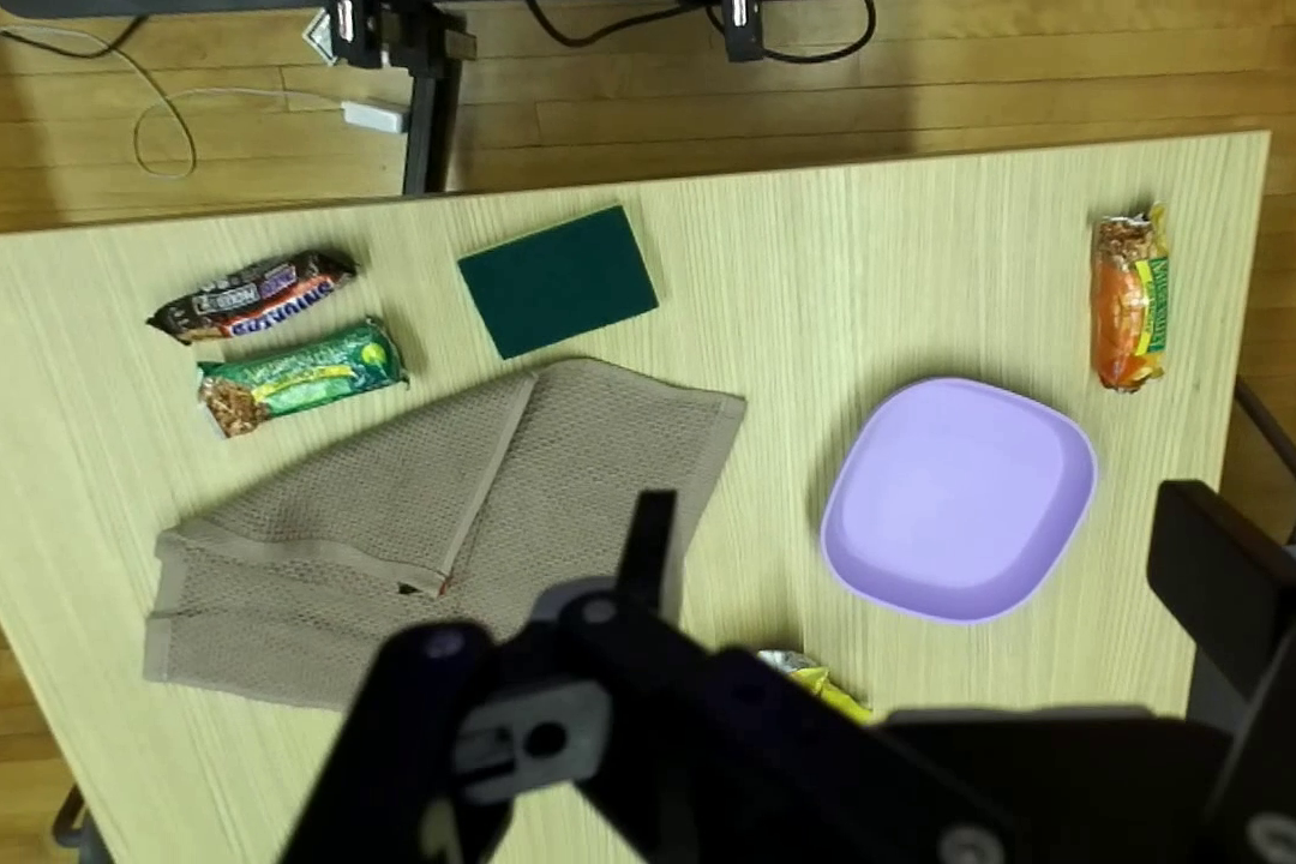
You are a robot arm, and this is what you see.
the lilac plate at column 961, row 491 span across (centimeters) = 18
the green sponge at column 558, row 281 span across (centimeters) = 7
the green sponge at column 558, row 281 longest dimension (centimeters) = 11
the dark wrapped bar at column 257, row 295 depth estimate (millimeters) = 539
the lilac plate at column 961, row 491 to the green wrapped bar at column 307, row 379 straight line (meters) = 0.46
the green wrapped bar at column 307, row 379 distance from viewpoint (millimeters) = 561
